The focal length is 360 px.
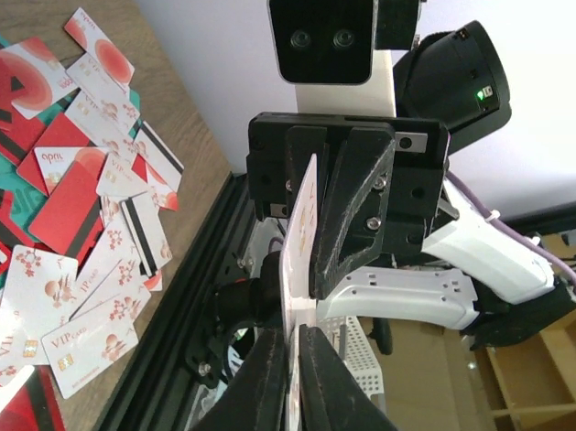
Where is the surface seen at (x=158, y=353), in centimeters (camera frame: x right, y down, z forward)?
(-13.9, 14.8, 38.2)

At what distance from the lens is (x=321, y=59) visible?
0.504ft

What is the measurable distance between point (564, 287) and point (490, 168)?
34.1 cm

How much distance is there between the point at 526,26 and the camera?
51.2cm

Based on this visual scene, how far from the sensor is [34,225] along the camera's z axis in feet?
0.943

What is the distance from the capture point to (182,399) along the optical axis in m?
0.389

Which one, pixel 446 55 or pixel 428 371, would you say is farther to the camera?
pixel 428 371

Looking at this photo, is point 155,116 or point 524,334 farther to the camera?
point 155,116

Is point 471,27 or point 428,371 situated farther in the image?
point 428,371

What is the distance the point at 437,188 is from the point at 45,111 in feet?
1.137

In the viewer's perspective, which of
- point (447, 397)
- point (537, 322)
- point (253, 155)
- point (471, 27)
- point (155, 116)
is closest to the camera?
point (253, 155)

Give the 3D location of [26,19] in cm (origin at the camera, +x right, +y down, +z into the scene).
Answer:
(-25.0, -18.7, 34.3)

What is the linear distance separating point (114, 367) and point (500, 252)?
0.379 meters

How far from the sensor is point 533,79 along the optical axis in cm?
55.2

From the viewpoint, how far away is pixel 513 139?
24.10 inches

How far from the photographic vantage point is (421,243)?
0.186 meters

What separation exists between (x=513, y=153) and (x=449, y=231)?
1.392ft

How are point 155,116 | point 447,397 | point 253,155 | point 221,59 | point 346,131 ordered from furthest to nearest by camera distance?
point 447,397 > point 221,59 > point 155,116 > point 253,155 > point 346,131

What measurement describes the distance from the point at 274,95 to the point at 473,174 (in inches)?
15.51

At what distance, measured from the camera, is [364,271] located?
0.430m

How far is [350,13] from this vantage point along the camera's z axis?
0.137m

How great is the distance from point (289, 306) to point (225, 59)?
23.34 inches

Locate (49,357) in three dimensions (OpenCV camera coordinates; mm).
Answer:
(-185, 110, 275)
